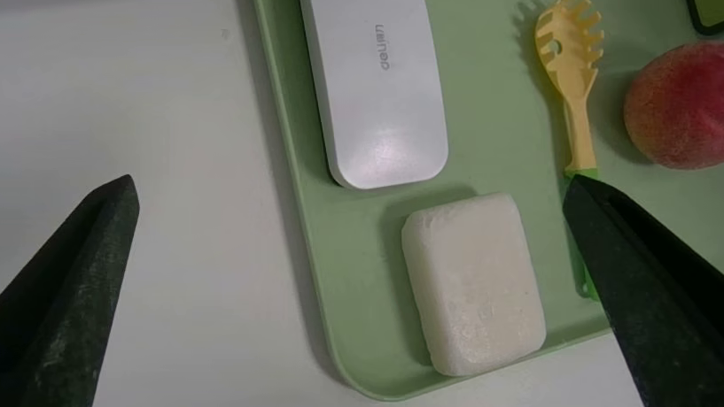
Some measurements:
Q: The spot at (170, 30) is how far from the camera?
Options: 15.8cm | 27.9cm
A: 27.9cm
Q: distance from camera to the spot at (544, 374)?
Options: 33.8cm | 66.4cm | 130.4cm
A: 33.8cm
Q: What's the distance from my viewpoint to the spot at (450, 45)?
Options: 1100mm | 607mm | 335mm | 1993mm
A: 335mm
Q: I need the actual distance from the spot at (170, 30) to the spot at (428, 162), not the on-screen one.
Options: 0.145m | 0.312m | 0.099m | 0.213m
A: 0.145m
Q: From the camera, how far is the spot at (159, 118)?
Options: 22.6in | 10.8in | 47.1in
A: 10.8in
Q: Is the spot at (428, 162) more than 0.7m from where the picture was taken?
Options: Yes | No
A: No
